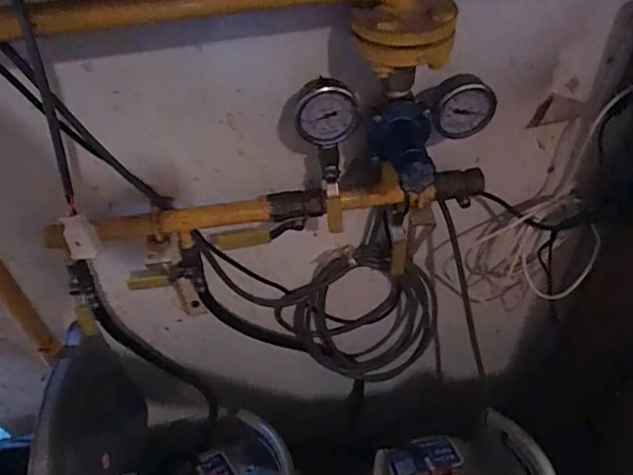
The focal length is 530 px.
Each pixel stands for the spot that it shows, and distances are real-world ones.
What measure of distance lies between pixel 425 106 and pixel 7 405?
87.0 centimetres

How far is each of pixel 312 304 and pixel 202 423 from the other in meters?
0.43

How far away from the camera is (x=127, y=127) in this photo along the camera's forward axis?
60.2 cm

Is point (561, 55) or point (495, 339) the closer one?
point (561, 55)

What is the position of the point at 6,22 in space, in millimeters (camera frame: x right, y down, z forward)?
(-239, -166, 415)

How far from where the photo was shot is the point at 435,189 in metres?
0.64

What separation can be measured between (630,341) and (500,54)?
0.62m

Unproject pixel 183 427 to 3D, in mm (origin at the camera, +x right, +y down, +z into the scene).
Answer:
(-272, 389, 1092)

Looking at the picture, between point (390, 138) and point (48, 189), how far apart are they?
16.03 inches

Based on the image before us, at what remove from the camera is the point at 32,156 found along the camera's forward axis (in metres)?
0.60

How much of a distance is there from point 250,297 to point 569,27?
0.54m

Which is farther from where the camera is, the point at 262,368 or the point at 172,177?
the point at 262,368

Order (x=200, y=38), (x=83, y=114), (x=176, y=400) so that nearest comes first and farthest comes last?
(x=200, y=38)
(x=83, y=114)
(x=176, y=400)

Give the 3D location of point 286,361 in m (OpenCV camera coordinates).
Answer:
(-0.051, 0.211, 0.909)

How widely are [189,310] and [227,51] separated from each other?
16.86 inches

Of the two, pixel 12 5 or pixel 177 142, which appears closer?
pixel 12 5

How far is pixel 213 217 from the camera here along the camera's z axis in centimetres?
61.9

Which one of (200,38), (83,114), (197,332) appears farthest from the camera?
(197,332)

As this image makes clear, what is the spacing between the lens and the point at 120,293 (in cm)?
78.0

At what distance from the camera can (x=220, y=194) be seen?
672 mm

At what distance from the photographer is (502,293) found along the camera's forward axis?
3.071 ft

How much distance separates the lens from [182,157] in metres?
0.63

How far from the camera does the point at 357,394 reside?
1152 millimetres
